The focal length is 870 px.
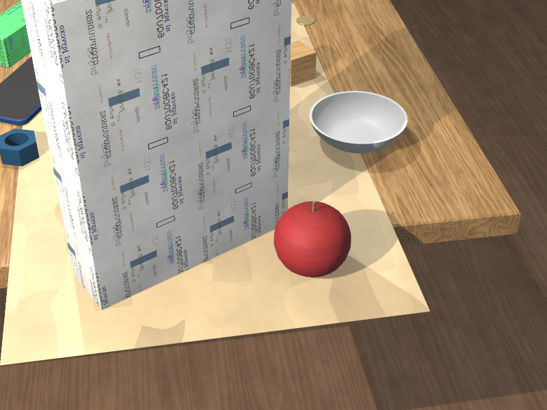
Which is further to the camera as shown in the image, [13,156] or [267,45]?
[13,156]

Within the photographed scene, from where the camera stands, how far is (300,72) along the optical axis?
1038mm

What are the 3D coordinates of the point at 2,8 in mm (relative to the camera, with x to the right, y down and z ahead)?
(-377, -274, 1206)

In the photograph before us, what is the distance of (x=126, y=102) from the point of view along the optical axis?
25.52 inches

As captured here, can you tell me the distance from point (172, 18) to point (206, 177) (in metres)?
0.155

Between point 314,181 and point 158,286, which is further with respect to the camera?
point 314,181

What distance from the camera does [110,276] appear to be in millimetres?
731

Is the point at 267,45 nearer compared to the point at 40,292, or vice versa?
the point at 267,45

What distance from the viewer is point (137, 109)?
65.8 centimetres

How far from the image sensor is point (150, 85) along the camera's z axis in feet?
2.144

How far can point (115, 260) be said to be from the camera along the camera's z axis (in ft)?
2.380

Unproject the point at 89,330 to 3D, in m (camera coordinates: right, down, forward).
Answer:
(-0.154, 0.105, 0.727)

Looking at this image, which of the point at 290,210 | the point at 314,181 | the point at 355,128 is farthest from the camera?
the point at 355,128

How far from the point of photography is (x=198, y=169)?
0.729m

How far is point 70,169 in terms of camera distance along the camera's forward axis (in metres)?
0.669

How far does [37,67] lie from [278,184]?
253mm

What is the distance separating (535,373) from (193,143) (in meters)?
1.132

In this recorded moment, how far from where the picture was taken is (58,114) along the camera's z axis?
25.29 inches

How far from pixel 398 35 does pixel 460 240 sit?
0.871 m

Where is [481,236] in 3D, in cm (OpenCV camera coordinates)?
(20.8, 3.2, 86.6)

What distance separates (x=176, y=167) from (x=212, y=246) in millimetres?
107

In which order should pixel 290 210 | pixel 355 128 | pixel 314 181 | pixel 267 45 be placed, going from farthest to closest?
pixel 355 128 → pixel 314 181 → pixel 290 210 → pixel 267 45

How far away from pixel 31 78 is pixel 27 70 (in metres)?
0.022
